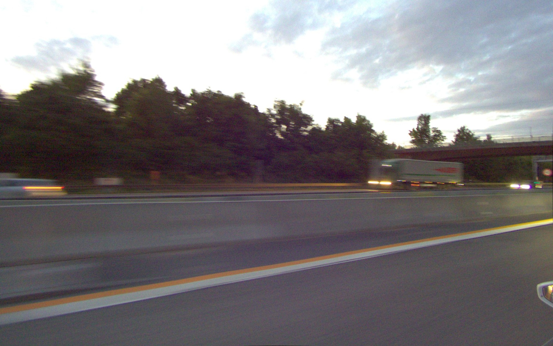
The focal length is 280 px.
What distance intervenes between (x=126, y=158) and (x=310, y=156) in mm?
24397

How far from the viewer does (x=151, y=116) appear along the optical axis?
114ft

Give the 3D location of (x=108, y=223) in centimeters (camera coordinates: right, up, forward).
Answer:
(-286, -77, 477)

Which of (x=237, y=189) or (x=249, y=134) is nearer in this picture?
(x=237, y=189)

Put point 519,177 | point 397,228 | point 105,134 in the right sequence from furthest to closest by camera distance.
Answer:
point 519,177, point 105,134, point 397,228

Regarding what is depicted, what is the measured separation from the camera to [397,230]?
770 centimetres

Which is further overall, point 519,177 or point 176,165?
point 519,177

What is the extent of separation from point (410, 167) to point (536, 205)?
27020mm

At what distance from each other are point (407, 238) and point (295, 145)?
36.0m

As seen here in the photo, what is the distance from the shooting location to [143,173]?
3208cm

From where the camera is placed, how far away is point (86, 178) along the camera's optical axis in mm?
28851

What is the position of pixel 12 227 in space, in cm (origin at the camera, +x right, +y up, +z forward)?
(-397, -75, 424)

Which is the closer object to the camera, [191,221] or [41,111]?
[191,221]

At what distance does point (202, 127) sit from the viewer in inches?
1527

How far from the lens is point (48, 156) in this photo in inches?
1072

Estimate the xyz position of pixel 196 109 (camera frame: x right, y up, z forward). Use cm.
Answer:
(-1124, 865, 3895)

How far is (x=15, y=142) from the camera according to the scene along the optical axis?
25958 mm

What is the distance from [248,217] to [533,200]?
13789 millimetres

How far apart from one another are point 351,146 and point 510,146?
27.3 meters

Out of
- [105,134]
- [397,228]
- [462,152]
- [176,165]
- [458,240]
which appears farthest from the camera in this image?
[462,152]

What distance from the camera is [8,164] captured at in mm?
26478

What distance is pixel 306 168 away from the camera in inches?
1661

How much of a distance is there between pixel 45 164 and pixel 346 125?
43263 millimetres
